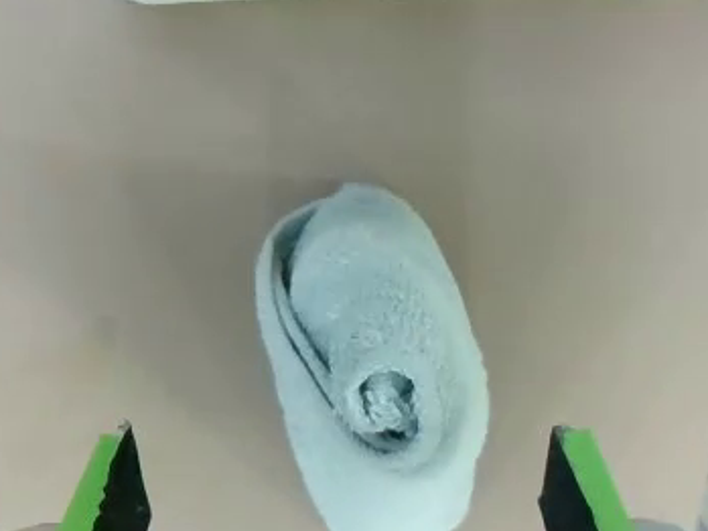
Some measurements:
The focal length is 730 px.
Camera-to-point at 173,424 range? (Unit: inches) 14.2 in
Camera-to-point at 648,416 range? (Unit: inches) 14.5 in
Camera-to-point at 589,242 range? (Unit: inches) 13.4 in
